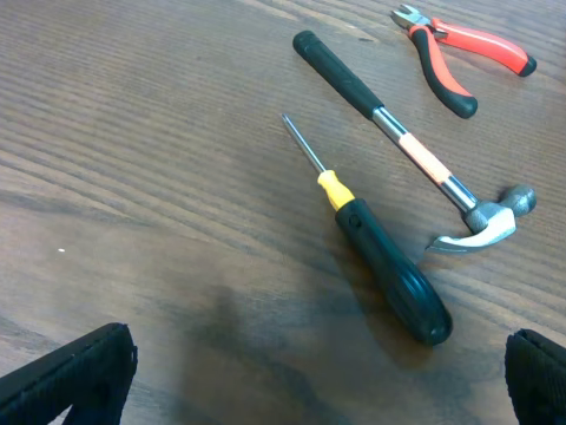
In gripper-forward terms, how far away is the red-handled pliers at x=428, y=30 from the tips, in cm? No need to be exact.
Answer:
about 23 centimetres
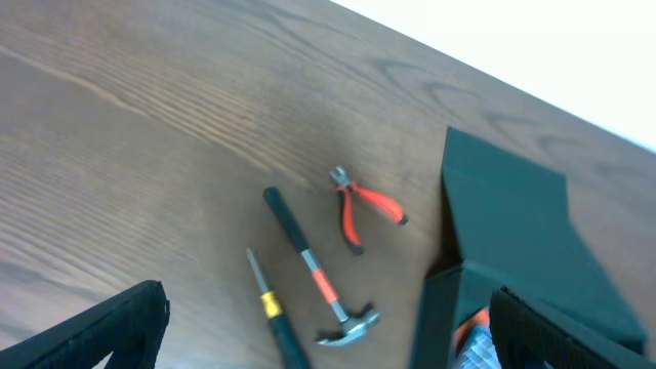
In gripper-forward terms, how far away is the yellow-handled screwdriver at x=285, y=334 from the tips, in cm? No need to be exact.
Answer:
about 14 centimetres
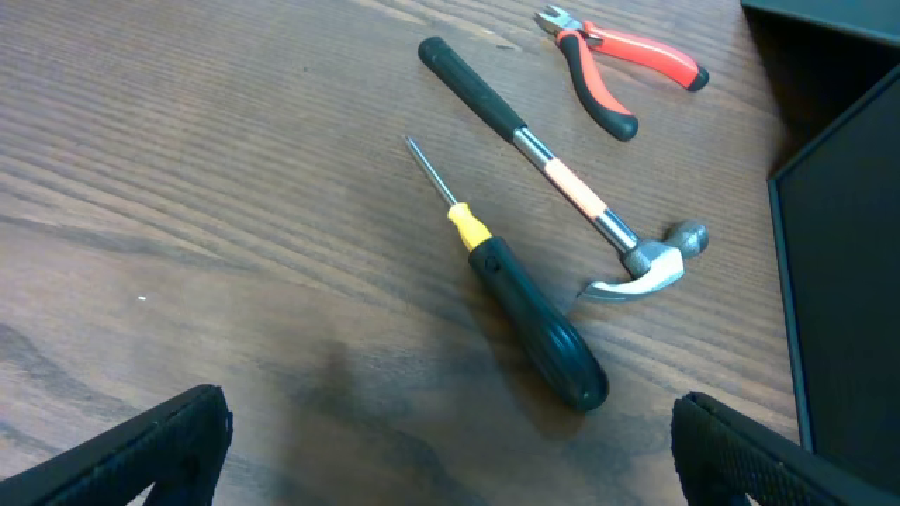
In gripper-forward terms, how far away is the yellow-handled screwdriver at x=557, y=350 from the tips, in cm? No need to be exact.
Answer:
about 7 centimetres
